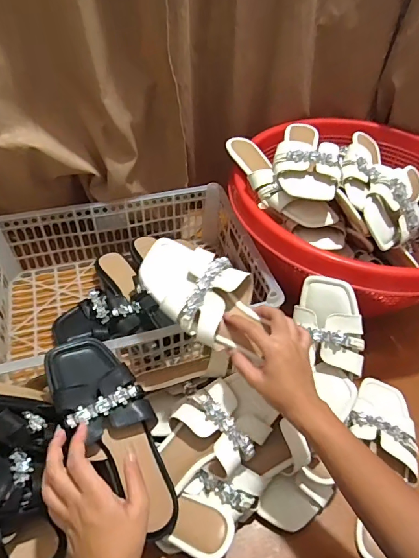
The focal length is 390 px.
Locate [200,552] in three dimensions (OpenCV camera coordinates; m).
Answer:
(-0.010, 0.305, 0.448)

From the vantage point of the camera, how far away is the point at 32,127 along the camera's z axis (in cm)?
60.3

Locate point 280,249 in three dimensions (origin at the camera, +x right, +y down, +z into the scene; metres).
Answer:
(0.107, -0.044, 0.594)

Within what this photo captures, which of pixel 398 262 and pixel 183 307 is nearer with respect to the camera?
pixel 183 307

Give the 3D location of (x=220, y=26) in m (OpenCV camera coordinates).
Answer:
(0.019, -0.421, 0.647)

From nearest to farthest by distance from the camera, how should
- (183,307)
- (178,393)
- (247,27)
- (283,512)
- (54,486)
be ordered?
1. (54,486)
2. (183,307)
3. (283,512)
4. (178,393)
5. (247,27)

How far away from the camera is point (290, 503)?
51.8cm

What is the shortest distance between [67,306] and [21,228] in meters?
0.16

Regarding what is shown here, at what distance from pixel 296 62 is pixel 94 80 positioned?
38.2 cm

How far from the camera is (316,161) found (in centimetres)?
57.7

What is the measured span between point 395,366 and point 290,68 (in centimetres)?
57.3

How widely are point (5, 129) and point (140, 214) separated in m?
0.27

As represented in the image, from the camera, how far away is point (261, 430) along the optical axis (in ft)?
1.63

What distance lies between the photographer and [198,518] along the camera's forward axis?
0.48 metres

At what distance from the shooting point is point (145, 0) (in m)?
0.55

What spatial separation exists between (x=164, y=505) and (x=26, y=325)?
40.4 centimetres

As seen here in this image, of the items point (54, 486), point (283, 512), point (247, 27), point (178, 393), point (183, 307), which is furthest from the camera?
point (247, 27)

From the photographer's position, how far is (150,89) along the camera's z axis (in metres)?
0.63

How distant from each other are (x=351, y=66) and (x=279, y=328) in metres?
0.58

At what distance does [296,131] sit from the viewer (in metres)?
0.70

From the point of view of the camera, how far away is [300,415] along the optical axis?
419 mm

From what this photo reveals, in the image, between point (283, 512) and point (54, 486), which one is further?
point (283, 512)

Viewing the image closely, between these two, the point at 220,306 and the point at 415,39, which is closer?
the point at 220,306
